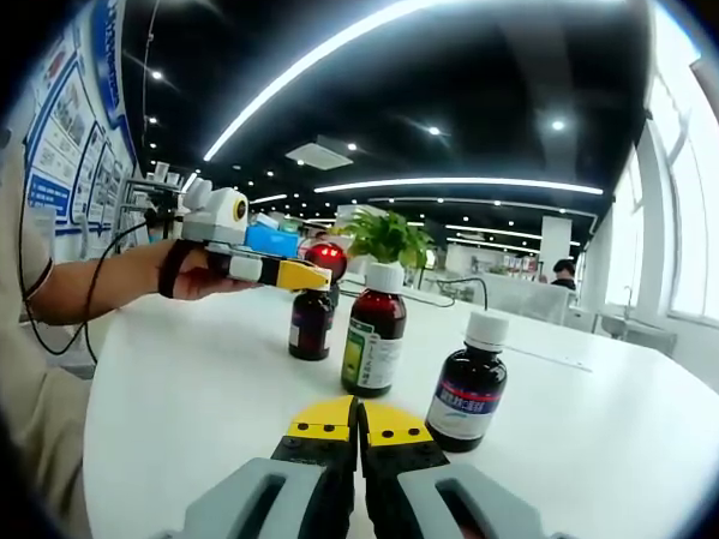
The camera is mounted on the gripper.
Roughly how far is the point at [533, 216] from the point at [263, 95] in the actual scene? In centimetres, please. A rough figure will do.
526 centimetres

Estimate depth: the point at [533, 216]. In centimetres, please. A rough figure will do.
432 centimetres

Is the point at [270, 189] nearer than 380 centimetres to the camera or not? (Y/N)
N

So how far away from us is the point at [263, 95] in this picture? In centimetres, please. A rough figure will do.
236 centimetres

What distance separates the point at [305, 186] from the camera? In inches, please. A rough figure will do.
210 inches

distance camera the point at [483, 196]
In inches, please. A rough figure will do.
172 inches

